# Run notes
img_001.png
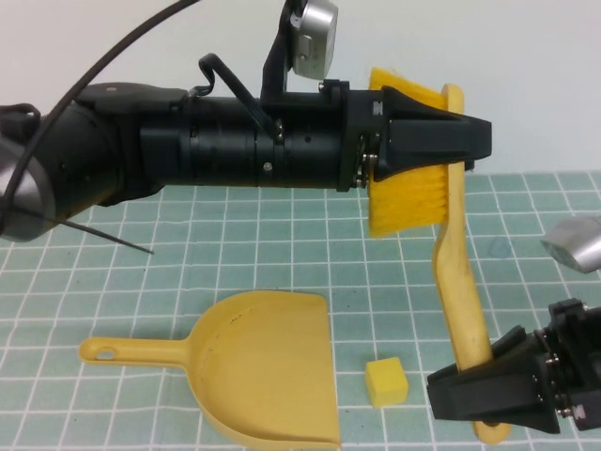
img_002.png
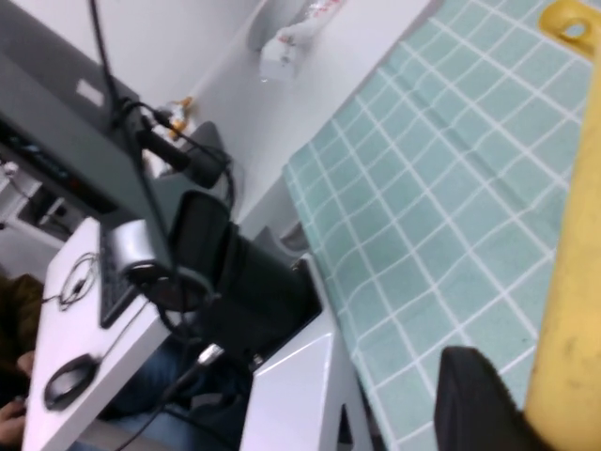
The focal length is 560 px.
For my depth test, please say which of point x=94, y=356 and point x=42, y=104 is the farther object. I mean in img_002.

Point x=94, y=356

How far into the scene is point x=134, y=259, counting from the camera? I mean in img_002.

17.1 inches

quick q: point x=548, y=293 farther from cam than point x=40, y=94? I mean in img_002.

No

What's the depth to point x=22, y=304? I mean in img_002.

52.2 inches

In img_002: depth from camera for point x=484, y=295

16.2 inches

